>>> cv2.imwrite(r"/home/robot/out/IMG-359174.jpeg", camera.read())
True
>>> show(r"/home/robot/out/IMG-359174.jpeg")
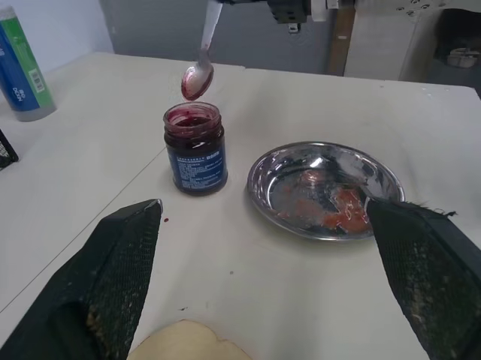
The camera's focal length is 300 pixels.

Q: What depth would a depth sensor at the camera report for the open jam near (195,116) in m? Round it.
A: 0.29
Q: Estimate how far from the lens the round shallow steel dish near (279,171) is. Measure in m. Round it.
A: 0.32
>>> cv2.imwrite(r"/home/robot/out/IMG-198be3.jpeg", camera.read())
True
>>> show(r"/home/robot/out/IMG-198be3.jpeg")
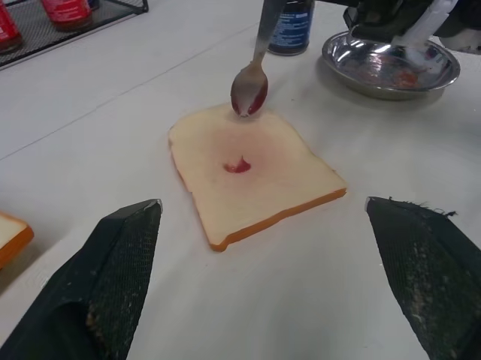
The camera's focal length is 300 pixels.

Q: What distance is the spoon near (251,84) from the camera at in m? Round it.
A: 0.26
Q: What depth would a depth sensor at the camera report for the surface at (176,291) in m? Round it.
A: 0.18
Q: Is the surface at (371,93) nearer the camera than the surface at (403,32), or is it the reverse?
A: surface at (403,32)
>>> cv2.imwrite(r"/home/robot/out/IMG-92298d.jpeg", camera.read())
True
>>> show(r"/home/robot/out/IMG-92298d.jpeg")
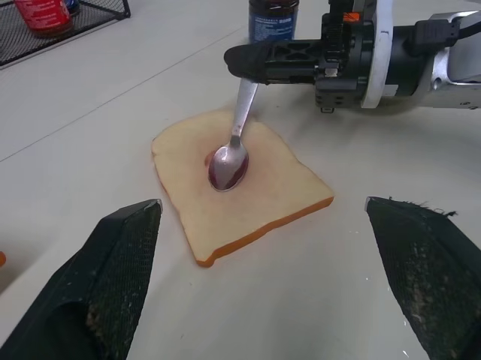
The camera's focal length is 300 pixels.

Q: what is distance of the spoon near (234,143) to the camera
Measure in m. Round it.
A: 0.24
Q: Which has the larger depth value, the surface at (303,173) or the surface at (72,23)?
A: surface at (72,23)
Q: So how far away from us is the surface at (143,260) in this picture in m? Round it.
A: 0.08
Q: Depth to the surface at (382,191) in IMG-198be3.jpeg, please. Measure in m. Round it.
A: 0.23
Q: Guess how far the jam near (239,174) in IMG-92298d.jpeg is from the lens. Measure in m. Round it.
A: 0.23
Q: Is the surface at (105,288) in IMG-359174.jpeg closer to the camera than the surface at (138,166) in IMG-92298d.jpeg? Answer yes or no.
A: yes
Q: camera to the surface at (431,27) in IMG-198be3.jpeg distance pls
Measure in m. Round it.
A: 0.19
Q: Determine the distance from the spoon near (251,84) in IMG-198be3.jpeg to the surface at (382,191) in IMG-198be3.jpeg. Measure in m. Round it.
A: 0.14
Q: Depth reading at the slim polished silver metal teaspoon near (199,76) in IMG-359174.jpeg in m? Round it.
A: 0.25
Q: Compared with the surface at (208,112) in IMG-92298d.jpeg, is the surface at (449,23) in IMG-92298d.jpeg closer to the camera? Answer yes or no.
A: yes
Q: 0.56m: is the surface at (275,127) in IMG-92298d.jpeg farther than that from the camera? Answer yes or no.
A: no
